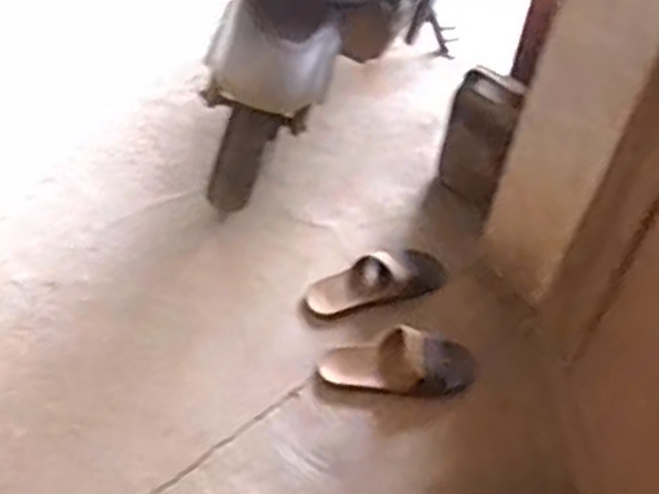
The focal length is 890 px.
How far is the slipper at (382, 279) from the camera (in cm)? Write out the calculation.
Edge pixels: (302, 296), (441, 264)
Real span across the view ≈ 25.8 cm
Span in the image = √((441 − 302)² + (296 − 264)²) = 143 px
Depth = focal length × real span / span in the image = 890 × 25.8 / 143 = 160.6 cm
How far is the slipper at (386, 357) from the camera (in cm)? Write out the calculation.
Edge pixels: (318, 362), (474, 380)
Real span across the view ≈ 26.7 cm
Span in the image = √((474 − 318)² + (380 − 362)²) = 157 px
Depth = focal length × real span / span in the image = 890 × 26.7 / 157 = 151.4 cm
